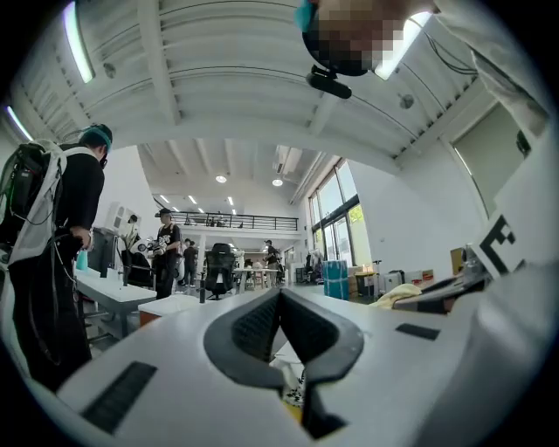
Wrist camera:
- Pixel column 204, row 133 is how far from the camera?
- 1.4 metres
- Tell which is farther away: pixel column 346, row 209 or pixel column 296, row 154.
- pixel column 296, row 154
- In terms of distance from the camera, does pixel column 322, row 189 exceed pixel column 391, row 195?
- yes
- What's the distance from my viewpoint to pixel column 208, row 177?
- 6.3 metres
- the depth at pixel column 224, row 239?
- 6.6 metres
- Using depth, how far is pixel column 391, row 195 from pixel column 346, row 209?
- 1.9 metres
- Next, the distance between pixel column 296, row 154 and pixel column 224, row 239.
- 5.3 metres
